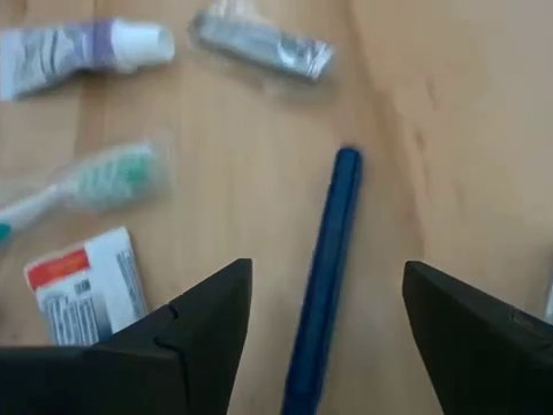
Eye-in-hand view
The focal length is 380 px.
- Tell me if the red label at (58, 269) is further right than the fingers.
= no
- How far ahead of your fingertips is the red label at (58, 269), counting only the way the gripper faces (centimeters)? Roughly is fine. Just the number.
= 2
